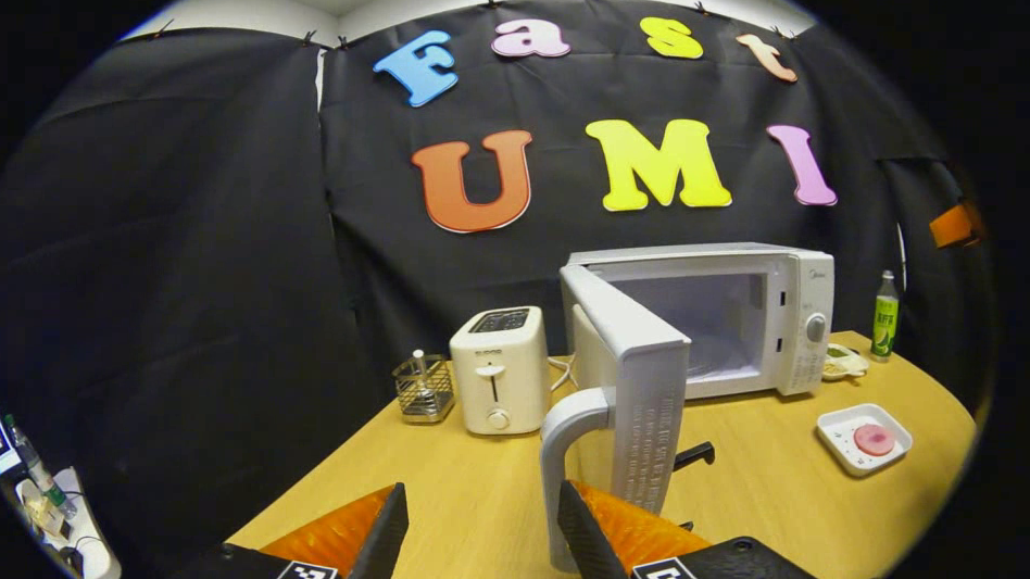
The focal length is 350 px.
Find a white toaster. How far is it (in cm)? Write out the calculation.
Position in the image: (497, 342)
Edge pixels: (454, 377), (547, 366)
Apparent size = sqrt((547 - 454)^2 + (377 - 366)^2) = 94 px
Real size ≈ 13.1 cm
Depth = focal length * real size / apparent size = 350 * 13.1 / 94 = 48.8 cm
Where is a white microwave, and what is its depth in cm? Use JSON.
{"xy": [742, 293], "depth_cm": 48.0}
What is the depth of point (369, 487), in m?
0.406
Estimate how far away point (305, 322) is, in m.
0.797
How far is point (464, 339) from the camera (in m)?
0.479
